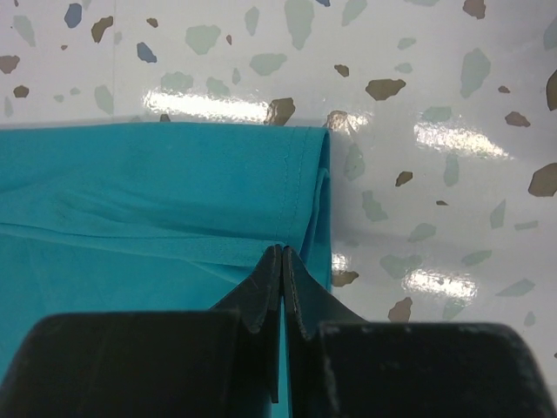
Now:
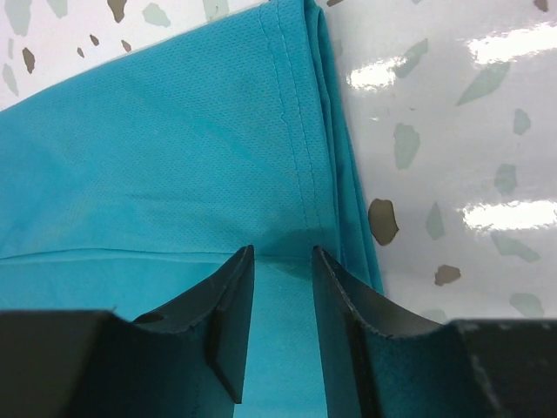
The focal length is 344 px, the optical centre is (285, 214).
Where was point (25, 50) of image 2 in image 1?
[165, 115]
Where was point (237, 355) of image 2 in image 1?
on the gripper
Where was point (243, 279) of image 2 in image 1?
on the gripper
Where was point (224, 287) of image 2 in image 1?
on the gripper
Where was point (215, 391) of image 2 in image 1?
on the gripper
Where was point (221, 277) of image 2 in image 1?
on the gripper
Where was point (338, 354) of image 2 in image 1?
on the gripper
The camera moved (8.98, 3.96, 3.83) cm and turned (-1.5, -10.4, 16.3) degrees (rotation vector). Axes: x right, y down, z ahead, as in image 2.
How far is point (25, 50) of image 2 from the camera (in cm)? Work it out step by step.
Same point in image 1: (165, 115)
Lens distortion: small
Without the rotation = (165, 115) rotated by (1.5, 10.4, -16.3) degrees = (208, 138)
Shift in x = 208 - 25 = 183 px
Pixels from centre = 208 - 285 = -77 px
Depth = (focal length * move right - pixels from centre * move ahead) / shift = (344 * 8.98 - (-77) * 3.83) / 183 = (3089.12 - (-294.91)) / 183 = 3384.03 / 183 = 18.5 cm
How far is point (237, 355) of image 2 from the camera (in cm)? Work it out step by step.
Same point in image 1: it moves with the camera, so can't triangulate
Depth: about 10.1 cm
